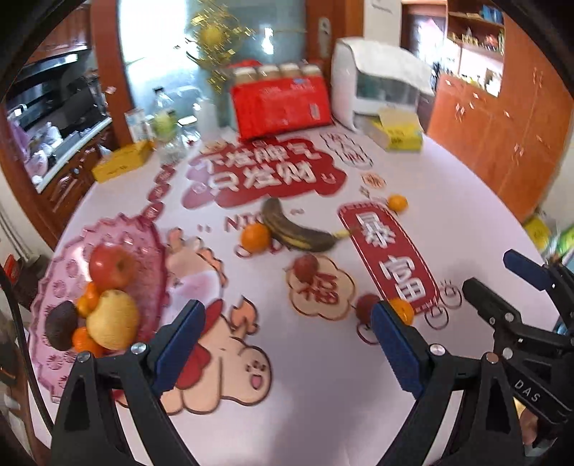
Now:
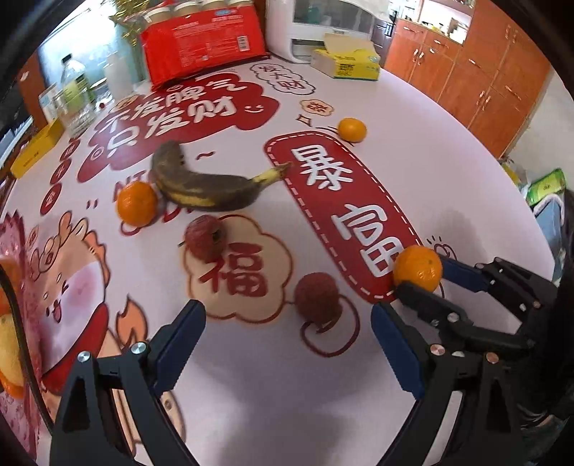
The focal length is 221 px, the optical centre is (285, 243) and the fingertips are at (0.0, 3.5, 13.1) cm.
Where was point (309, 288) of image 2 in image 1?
[363, 303]
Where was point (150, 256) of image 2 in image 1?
[261, 273]
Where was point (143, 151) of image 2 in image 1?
[245, 197]
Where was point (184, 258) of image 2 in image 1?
[288, 278]
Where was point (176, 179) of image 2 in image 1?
[286, 227]
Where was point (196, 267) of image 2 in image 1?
[295, 284]
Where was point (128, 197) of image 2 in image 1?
[251, 234]
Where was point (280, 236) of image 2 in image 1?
[348, 272]
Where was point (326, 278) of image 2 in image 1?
[375, 298]
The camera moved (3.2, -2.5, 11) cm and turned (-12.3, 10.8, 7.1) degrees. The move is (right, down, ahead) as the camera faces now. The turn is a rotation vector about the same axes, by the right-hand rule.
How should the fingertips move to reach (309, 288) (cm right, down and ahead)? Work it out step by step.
Match in image 1: (363, 303)
Lens distortion: too large to triangulate
Depth by eye: about 13.0 cm
Right of the camera = (x - centre x) * depth / focal length = (309 - 285) * 13.0 / 221 = 1.4 cm
Down from the camera = (y - centre y) * depth / focal length = (288 - 243) * 13.0 / 221 = 2.6 cm
From the fingertips = (right, down, depth) - fingertips = (1.4, 2.6, 13.0) - (0.0, 3.5, 13.1) = (1.4, -0.9, -0.1) cm
Would the fingertips close on that exact spot? yes
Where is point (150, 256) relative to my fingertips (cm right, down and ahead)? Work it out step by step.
Match in image 1: (261, 273)
Lens distortion: too large to triangulate
Depth by eye: about 15.7 cm
Right of the camera: about -11.2 cm
Down from the camera: about 1.1 cm
From the fingertips = (right, down, depth) - fingertips = (-11.2, 1.1, 15.7) - (0.0, 3.5, 13.1) = (-11.2, -2.4, 2.6) cm
Would the fingertips close on that exact spot? no
